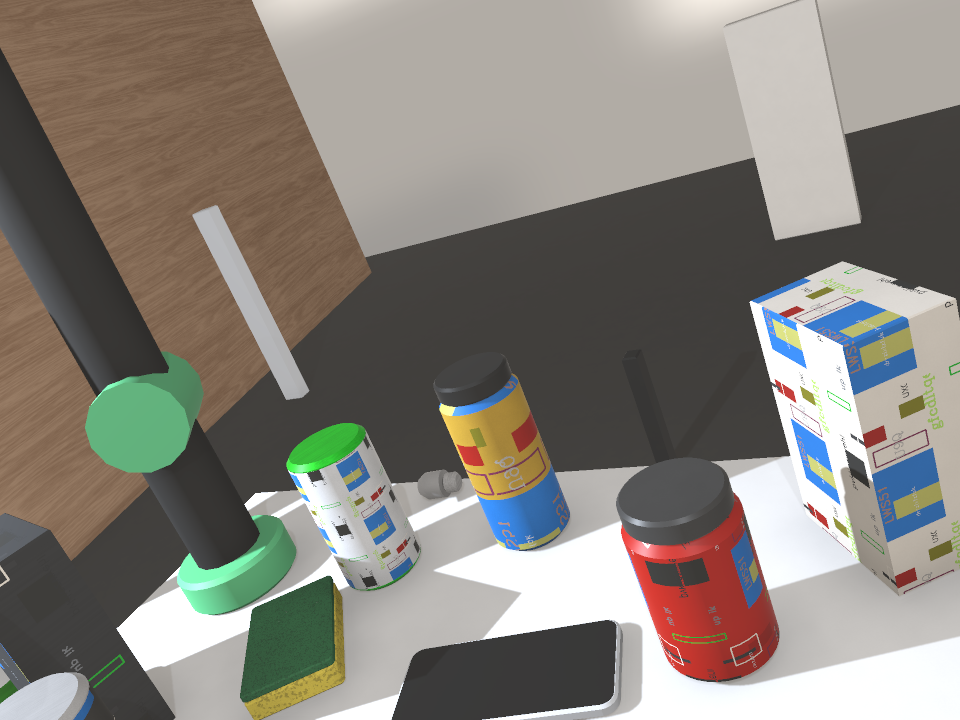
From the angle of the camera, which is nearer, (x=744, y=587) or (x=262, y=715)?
(x=744, y=587)

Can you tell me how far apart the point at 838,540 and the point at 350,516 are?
1.115 feet

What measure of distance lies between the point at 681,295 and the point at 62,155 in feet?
8.48

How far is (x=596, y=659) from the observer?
1.606 feet

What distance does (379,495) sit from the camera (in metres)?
0.64

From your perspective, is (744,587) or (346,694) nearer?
(744,587)

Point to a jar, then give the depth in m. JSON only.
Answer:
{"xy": [502, 451], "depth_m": 0.588}

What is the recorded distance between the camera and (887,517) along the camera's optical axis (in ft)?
1.45

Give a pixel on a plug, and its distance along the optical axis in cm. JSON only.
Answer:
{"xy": [439, 484], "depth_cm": 73.5}

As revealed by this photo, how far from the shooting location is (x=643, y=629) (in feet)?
1.67

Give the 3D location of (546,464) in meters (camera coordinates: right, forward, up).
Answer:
(0.050, 0.614, -0.078)

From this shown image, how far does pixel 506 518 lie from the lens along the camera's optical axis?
61.1cm

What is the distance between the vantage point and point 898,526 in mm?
444

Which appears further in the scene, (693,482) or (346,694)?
(346,694)

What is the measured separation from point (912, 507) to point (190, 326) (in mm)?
3796

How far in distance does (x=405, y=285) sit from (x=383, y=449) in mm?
2144

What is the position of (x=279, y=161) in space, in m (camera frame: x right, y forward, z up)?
(-1.180, 4.852, 1.168)

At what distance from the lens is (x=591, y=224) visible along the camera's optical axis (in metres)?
4.63

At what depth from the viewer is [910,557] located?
0.45 metres
